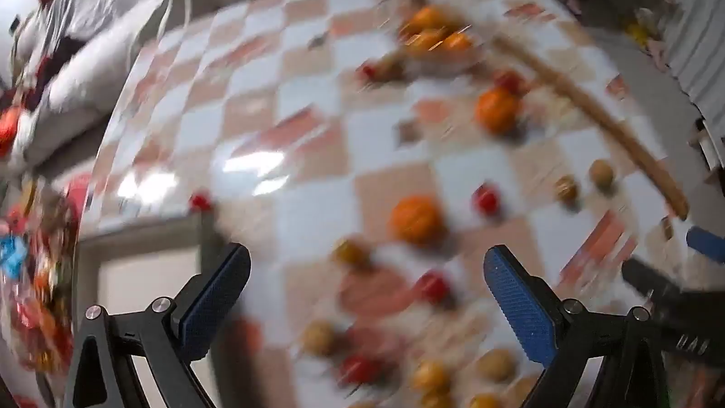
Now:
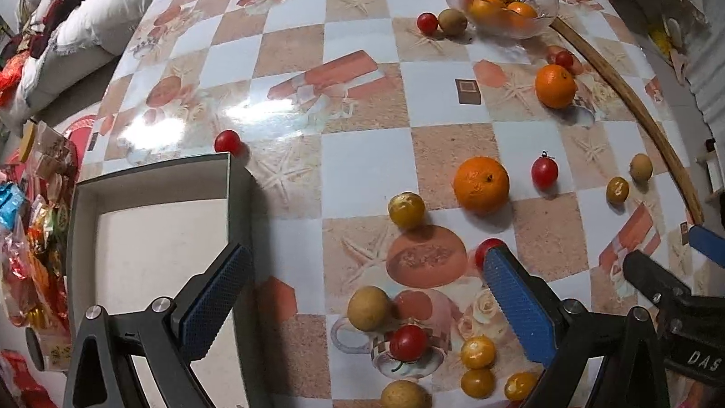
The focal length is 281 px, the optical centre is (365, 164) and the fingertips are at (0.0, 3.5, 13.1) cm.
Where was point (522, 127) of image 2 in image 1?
[464, 158]
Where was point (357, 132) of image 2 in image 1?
[307, 184]
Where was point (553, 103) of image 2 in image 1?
[496, 128]
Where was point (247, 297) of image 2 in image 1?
[221, 334]
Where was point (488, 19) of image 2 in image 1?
[427, 57]
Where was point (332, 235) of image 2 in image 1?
[289, 278]
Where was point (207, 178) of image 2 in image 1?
[184, 233]
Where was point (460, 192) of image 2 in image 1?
[398, 230]
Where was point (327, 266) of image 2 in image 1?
[287, 305]
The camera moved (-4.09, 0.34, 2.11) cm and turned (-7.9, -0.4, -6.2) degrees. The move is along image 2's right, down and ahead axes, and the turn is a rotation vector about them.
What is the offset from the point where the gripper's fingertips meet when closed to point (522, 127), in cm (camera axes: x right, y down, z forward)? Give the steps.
Same point in image 1: (464, 158)
Lens distortion: too large to triangulate
Estimated depth ≈ 20.0 cm
Right of the camera ≈ 12.7 cm
Down from the camera ≈ -3.0 cm
Offset = (right, down, depth) − fingertips = (12.7, -3.0, 20.0) − (0.0, 3.5, 13.1) = (12.7, -6.5, 6.9) cm
Between the fingers? no
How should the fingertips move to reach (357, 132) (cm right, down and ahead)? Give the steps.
Same point in image 1: (307, 184)
Lens distortion: small
Corrected for the turn = (307, 184) rotated by (7.9, 0.4, 6.2) degrees = (309, 139)
Parallax in x = 309 − 357 = -48 px
Pixels from centre = 309 − 365 = -56 px
Depth = (focal length × move right − pixels from centre × move ahead) / parallax = (281 × (-4.09) − (-56) × 2.11) / (-48) = (-1149.29 − (-118.16)) / (-48) = -1031.13 / (-48) = 21.5 cm
Right of the camera = (x − centre x) × depth / focal length = (357 − 365) × 21.5 / 281 = -0.6 cm
Down from the camera = (y − centre y) × depth / focal length = (132 − 164) × 21.5 / 281 = -2.4 cm
Offset = (right, down, depth) − fingertips = (-0.6, -2.4, 21.5) − (0.0, 3.5, 13.1) = (-0.6, -5.9, 8.4) cm
Between the fingers? no
